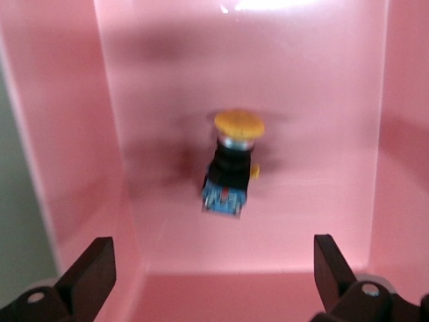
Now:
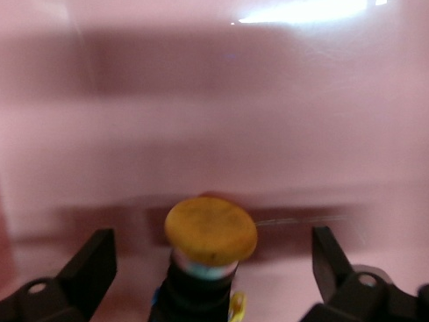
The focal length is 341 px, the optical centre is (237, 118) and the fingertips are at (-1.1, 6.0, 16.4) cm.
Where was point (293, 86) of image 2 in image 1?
[282, 45]
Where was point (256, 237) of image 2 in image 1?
[264, 129]
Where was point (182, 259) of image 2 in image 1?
[224, 140]
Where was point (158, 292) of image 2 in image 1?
[209, 166]
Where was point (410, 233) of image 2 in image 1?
[353, 140]
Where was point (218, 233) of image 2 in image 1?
[243, 127]
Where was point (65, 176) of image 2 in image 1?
[153, 104]
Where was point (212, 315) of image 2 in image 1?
[241, 173]
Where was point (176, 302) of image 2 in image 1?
[221, 166]
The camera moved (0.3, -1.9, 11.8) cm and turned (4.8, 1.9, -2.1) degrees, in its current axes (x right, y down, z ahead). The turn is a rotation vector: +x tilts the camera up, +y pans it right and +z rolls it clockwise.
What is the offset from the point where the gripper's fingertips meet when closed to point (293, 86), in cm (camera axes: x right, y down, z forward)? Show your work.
Match in image 1: (282, 45)
Lens distortion: small
With the camera's turn undone = (282, 45) rotated by (-4.8, -1.9, 2.1) degrees = (272, 76)
Shift in x = 272 − 293 = -21 px
Pixels from centre = 272 − 237 = 35 px
Depth = (focal length × move right − pixels from centre × move ahead) ÷ shift = (341 × 0.3 − 35 × 11.8) ÷ (-21) = (102.3 − 413) ÷ (-21) = -310.7 ÷ (-21) = 14.8 cm
Right of the camera = (x − centre x) × depth ÷ focal length = (293 − 237) × 14.8 ÷ 341 = 2.4 cm
Down from the camera = (y − centre y) × depth ÷ focal length = (86 − 118) × 14.8 ÷ 341 = -1.4 cm
Offset = (right, down, depth) − fingertips = (2.4, -1.4, 14.8) − (-1.1, 6.0, 16.4) = (3.5, -7.4, -1.6) cm
Is that point where the fingertips would close? no
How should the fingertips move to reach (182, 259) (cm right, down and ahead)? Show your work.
Match in image 1: (224, 140)
Lens distortion: small
With the camera's turn undone = (224, 140) rotated by (-4.8, -1.9, 2.1) degrees = (211, 168)
Shift in y = 168 − 259 = -91 px
Pixels from centre = 168 − 118 = 50 px
Depth = (focal length × move down − pixels from centre × move ahead) ÷ shift = (341 × (-1.9) − 50 × 11.8) ÷ (-91) = (-647.9 − 590) ÷ (-91) = -1237.9 ÷ (-91) = 13.6 cm
Right of the camera = (x − centre x) × depth ÷ focal length = (182 − 237) × 13.6 ÷ 341 = -2.2 cm
Down from the camera = (y − centre y) × depth ÷ focal length = (259 − 118) × 13.6 ÷ 341 = 5.6 cm
Offset = (right, down, depth) − fingertips = (-2.2, 5.6, 13.6) − (-1.1, 6.0, 16.4) = (-1.1, -0.4, -2.8) cm
Is that point where the fingertips would close? maybe
